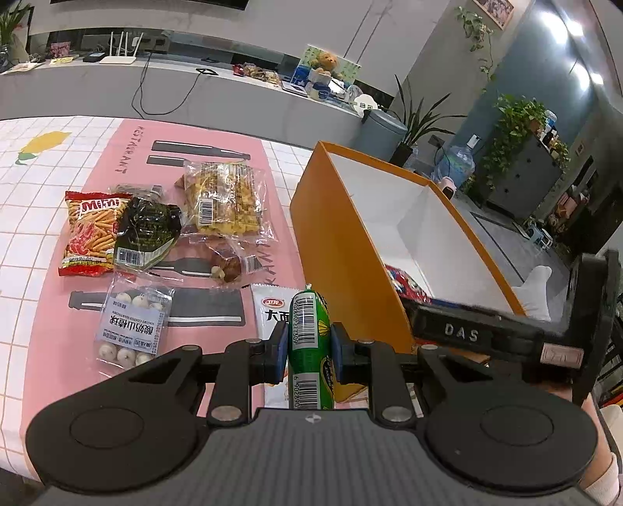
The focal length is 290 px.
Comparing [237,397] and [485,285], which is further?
[485,285]

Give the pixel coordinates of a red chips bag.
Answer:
(91, 234)

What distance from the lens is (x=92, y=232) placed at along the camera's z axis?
8.55 inches

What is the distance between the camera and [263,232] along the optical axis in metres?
0.31

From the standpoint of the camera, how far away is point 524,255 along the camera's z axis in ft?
7.27

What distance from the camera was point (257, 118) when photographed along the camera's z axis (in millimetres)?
1422

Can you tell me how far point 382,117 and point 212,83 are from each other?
0.92m

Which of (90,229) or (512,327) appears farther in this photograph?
(90,229)

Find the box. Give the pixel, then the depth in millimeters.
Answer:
(342, 249), 264 millimeters

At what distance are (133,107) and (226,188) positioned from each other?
137.4 cm

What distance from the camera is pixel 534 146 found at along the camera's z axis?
6.514 feet

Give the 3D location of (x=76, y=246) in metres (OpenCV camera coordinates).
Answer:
(-0.221, -0.013, 0.206)

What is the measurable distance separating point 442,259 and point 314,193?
212mm

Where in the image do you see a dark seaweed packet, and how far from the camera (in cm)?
(146, 234), 25.3 cm

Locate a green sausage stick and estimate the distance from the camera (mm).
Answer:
(311, 343), 128 mm

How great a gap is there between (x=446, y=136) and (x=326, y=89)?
1.24 m

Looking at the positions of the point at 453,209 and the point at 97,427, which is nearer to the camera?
the point at 97,427

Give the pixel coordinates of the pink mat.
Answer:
[58,331]

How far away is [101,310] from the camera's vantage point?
205 mm

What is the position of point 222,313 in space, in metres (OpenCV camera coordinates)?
(-0.084, 0.049, 0.260)

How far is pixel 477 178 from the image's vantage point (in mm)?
2406

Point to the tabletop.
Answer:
[39,218]

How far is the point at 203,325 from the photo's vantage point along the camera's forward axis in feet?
0.80
